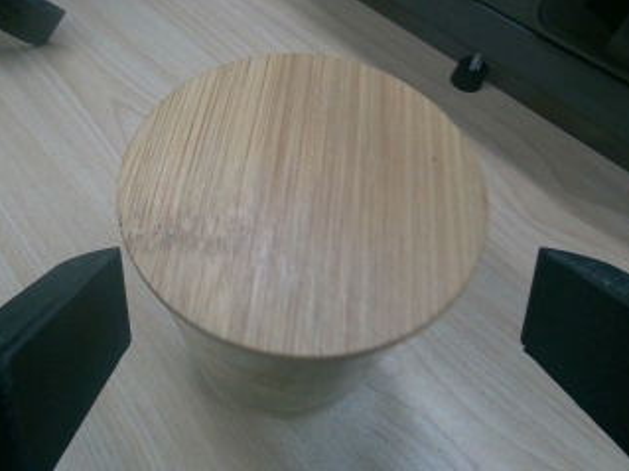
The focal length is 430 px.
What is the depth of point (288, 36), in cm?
21.6
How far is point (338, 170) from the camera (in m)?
0.08
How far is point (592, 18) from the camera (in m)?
0.15
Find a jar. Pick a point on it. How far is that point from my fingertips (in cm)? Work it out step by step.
Where the fingertips would meet: at (321, 259), depth ≈ 11.2 cm
Jar: at (300, 229), depth ≈ 7.3 cm
Ahead = object depth - fingertip depth = 7.3 - 11.2 = -3.9 cm
Right of the fingertips ≈ -0.7 cm
Down from the fingertips ≈ -0.7 cm
Total distance = √(ahead² + right² + down²) = √((-3.9)² + (-0.7)² + (-0.7)²) = 4.0 cm
